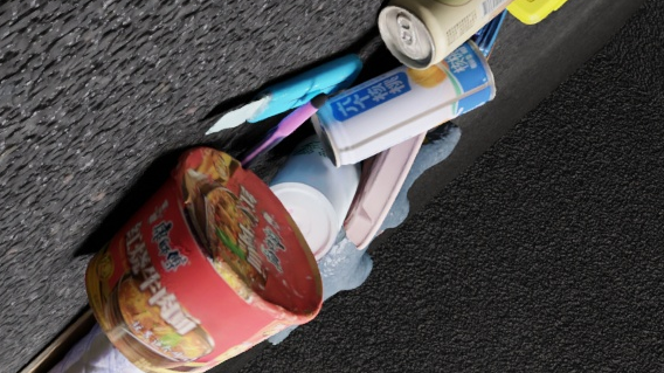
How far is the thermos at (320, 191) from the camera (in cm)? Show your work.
Opposite edges: (360, 170), (306, 242)
Actual size parallel to the image plane ≈ 7.4 cm
Size in pixels = sqrt((360 - 306)^2 + (242 - 170)^2) = 90 px
Focal length ≈ 1070 px
Distance = focal length * actual size / size in pixels = 1070 * 7.4 / 90 = 88.0 cm
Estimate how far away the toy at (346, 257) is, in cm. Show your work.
Opposite edges: (454, 123), (271, 344)
Actual size parallel to the image plane ≈ 34.4 cm
Size in pixels = sqrt((454 - 271)^2 + (344 - 123)^2) = 287 px
Distance = focal length * actual size / size in pixels = 1070 * 34.4 / 287 = 128.3 cm
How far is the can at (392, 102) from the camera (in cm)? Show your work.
Opposite edges: (318, 134), (486, 60)
Actual size parallel to the image plane ≈ 14.0 cm
Size in pixels = sqrt((486 - 318)^2 + (134 - 60)^2) = 184 px
Distance = focal length * actual size / size in pixels = 1070 * 14.0 / 184 = 81.4 cm
